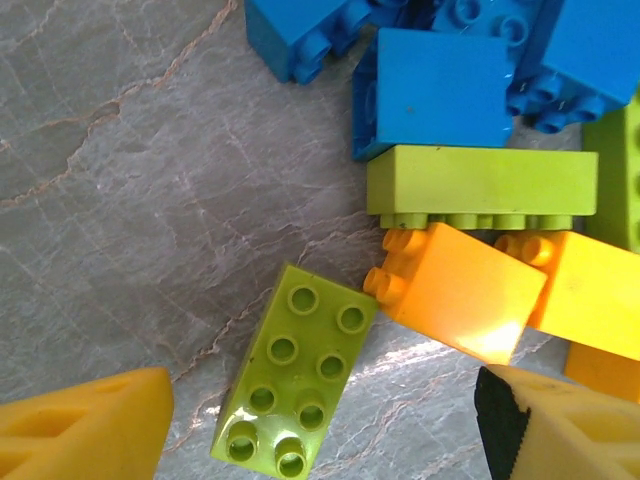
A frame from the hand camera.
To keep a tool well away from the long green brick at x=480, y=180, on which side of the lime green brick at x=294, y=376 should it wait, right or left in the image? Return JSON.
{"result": "left"}
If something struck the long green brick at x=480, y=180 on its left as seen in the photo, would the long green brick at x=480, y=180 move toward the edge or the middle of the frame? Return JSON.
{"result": "the edge"}
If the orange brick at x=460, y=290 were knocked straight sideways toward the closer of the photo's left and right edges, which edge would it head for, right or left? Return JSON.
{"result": "right"}
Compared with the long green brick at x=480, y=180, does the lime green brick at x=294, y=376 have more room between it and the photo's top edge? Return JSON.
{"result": "yes"}
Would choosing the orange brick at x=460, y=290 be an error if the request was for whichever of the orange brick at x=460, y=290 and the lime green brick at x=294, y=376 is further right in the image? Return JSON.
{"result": "no"}
